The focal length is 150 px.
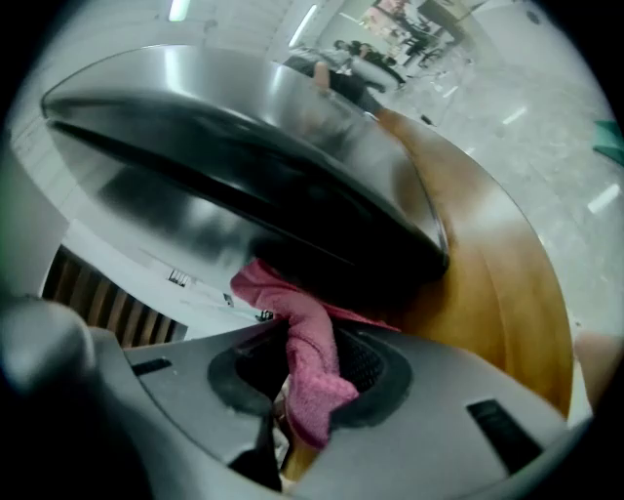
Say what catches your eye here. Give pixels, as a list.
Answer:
- cloth [306, 360]

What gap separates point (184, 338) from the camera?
43.26 inches

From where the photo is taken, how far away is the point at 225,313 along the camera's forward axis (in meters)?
1.09
